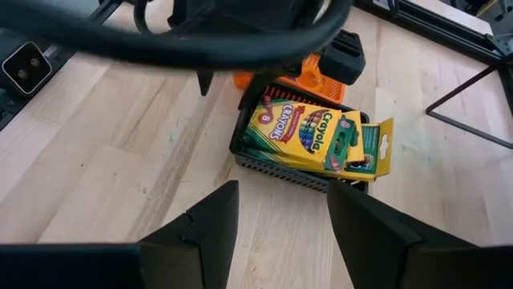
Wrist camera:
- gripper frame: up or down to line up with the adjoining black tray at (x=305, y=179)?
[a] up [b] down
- b
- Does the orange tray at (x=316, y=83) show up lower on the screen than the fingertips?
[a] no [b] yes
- a
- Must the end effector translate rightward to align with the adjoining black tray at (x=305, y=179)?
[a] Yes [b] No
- a
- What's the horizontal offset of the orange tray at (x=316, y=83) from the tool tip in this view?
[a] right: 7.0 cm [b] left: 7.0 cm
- a
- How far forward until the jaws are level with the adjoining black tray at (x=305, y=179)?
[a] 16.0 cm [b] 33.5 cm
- a
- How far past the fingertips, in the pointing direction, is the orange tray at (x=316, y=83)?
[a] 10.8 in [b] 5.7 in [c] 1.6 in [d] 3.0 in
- a
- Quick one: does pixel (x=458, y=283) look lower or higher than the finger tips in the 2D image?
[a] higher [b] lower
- b
